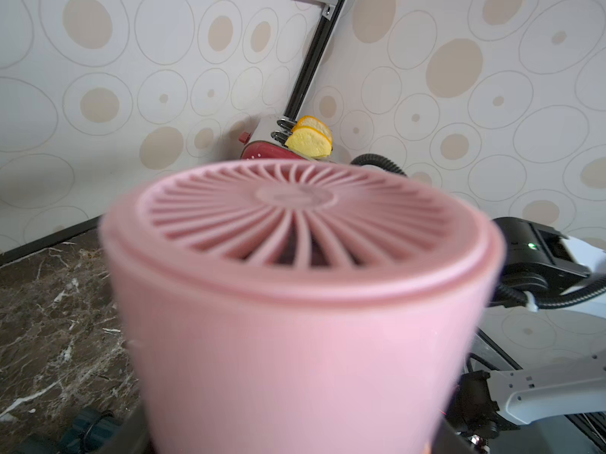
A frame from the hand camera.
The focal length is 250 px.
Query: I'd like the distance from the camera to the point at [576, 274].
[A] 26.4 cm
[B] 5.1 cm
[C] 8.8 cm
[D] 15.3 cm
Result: A
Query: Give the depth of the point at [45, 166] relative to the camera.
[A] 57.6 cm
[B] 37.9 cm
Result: B
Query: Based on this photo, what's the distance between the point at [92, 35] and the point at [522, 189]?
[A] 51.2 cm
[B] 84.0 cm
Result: B
